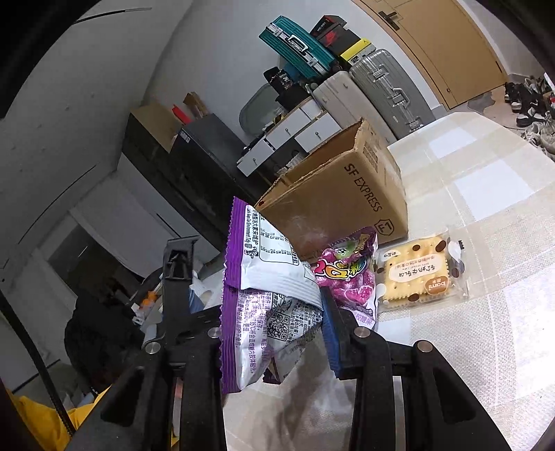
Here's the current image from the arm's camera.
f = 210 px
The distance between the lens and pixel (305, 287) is 9.9 cm.
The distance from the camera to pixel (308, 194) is 22.4 cm.
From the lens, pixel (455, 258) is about 13.5 cm away.
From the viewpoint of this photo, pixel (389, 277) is 17.6 cm away.
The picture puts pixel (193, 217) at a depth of 305.8 cm.
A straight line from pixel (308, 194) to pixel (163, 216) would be 379.4 cm long.
